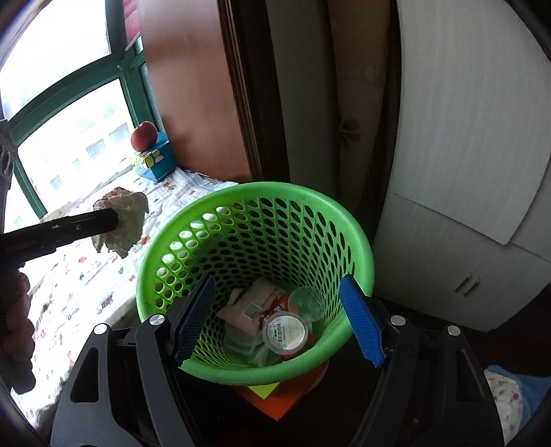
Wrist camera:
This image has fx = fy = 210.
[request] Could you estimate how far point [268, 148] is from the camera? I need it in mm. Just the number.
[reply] 354
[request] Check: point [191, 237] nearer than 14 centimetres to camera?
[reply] No.
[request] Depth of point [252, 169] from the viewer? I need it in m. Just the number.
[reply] 0.361
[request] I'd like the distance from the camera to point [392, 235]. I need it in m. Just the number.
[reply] 0.535
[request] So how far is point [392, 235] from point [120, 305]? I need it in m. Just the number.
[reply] 0.639
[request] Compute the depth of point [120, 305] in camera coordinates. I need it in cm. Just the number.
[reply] 23.3
